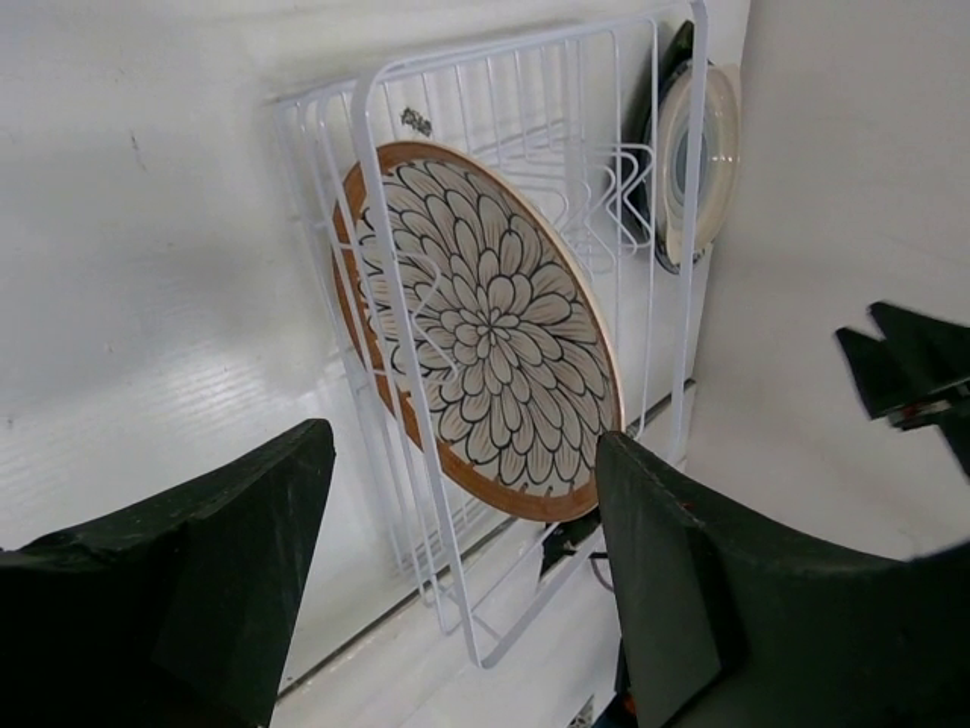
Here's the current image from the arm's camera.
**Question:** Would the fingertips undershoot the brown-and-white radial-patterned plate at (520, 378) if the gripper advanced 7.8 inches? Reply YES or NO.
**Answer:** NO

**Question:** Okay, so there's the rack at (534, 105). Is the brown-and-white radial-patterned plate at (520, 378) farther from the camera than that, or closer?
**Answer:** closer

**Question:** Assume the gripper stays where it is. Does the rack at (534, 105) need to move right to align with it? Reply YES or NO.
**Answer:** NO

